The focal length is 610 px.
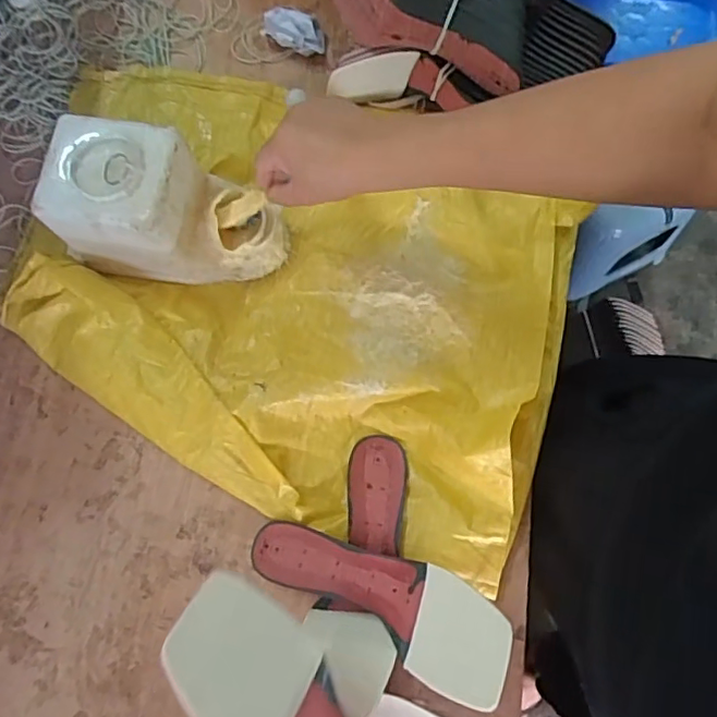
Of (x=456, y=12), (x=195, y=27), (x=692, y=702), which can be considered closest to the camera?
(x=692, y=702)

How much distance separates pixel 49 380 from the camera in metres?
0.62

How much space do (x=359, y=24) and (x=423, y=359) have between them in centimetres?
33.2

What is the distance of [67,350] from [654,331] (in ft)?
3.64

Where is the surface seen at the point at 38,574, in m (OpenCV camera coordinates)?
(-0.299, 0.203, 0.573)

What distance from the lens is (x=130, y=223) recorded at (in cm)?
52.4

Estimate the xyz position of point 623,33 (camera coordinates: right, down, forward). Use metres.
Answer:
(0.670, -0.822, 1.547)

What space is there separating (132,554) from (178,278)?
27.1 centimetres

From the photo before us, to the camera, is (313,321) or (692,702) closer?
(692,702)

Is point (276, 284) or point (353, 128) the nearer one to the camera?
point (353, 128)

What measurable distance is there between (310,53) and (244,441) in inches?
17.54

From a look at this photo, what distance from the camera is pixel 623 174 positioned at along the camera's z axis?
374 mm

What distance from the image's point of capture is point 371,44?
604mm

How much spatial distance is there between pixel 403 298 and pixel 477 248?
3.81 inches

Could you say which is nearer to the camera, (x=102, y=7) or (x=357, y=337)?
(x=357, y=337)

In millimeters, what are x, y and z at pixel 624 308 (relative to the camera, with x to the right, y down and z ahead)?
(556, -103, 1277)

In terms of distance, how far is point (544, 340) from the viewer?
23.37 inches

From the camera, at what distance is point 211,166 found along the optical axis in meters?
0.65

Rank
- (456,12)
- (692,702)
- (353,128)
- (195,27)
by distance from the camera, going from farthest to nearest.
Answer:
(195,27), (456,12), (353,128), (692,702)

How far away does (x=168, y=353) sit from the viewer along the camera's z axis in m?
0.59

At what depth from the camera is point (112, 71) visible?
2.266 feet

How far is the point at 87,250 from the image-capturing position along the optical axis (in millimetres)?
600

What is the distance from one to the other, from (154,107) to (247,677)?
0.58 metres
